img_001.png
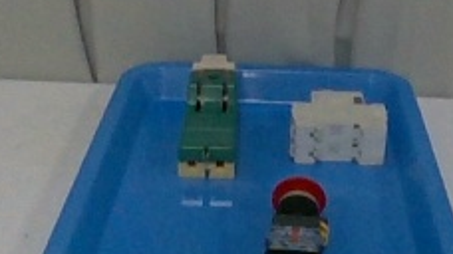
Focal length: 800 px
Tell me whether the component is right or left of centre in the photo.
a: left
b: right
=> b
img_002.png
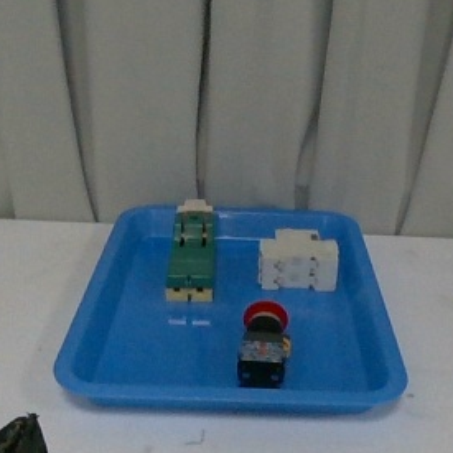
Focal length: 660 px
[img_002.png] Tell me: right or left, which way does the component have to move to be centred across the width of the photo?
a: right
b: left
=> b
